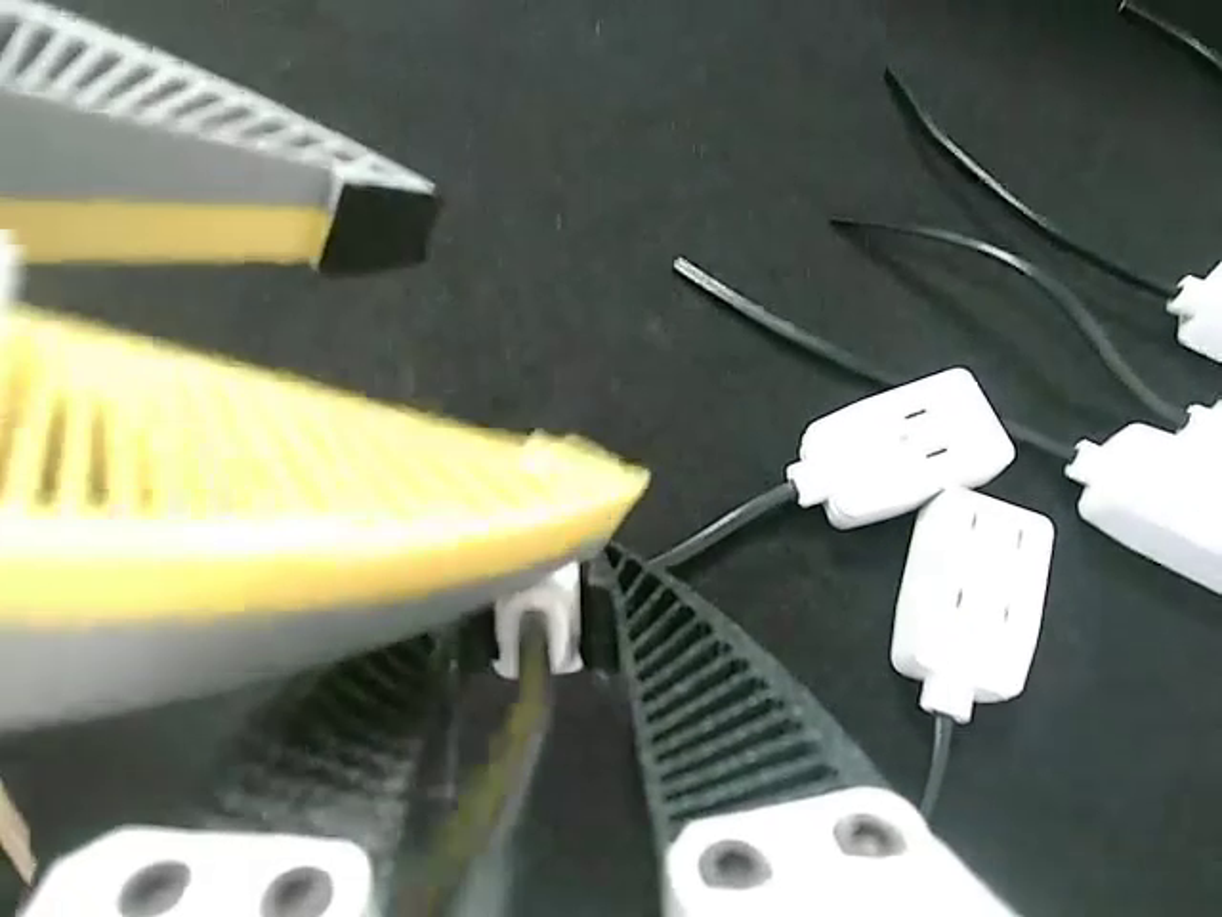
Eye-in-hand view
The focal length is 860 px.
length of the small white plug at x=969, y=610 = 2.2 in
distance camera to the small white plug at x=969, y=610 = 8.3 in
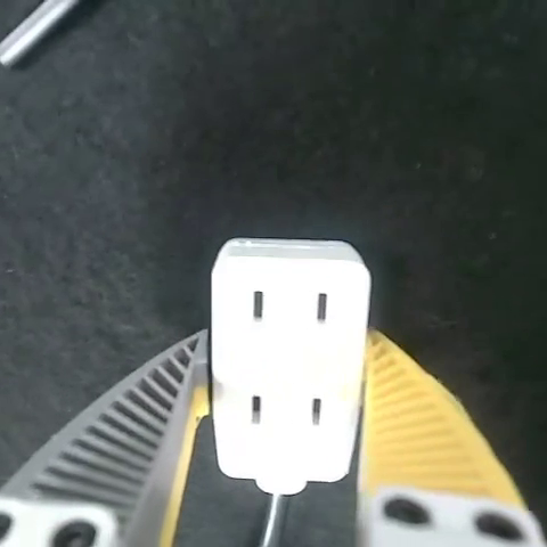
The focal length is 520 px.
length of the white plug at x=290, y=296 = 2.4 in
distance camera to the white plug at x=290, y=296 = 4.3 in
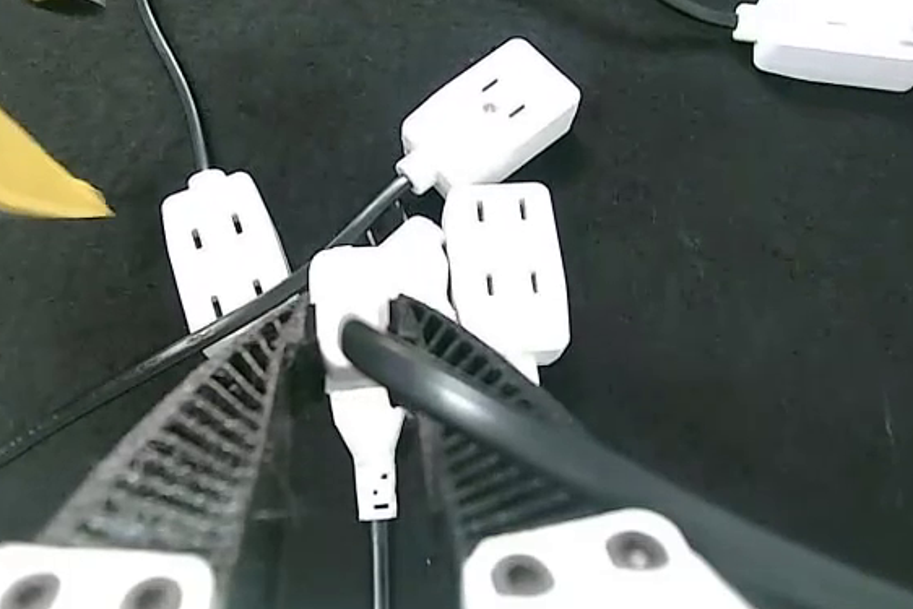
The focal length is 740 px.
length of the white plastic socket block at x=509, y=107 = 2.1 in
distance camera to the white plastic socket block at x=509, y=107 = 8.4 in
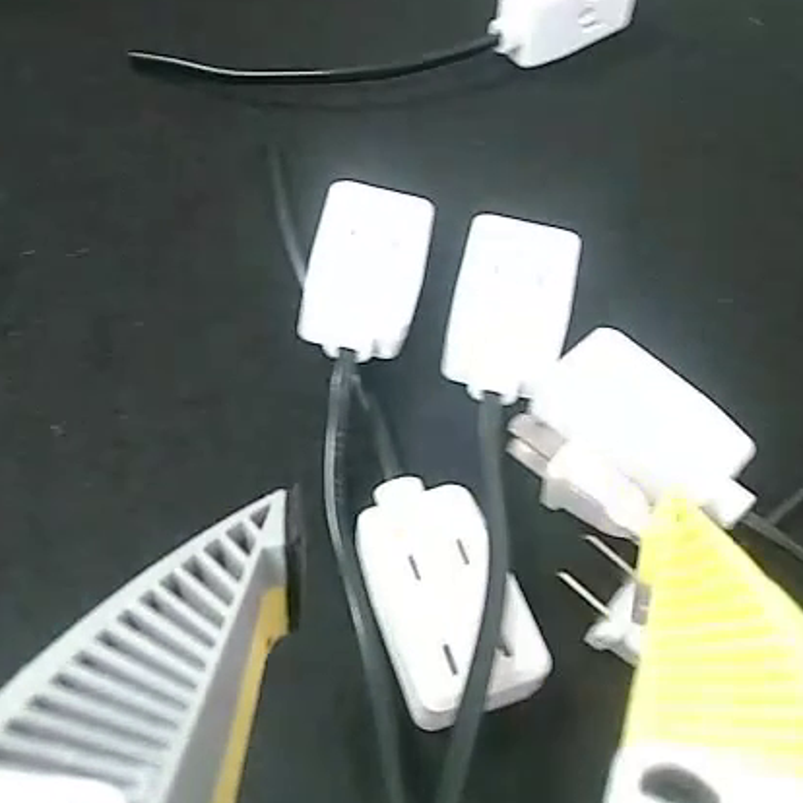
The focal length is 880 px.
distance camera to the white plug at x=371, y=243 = 9.5 in
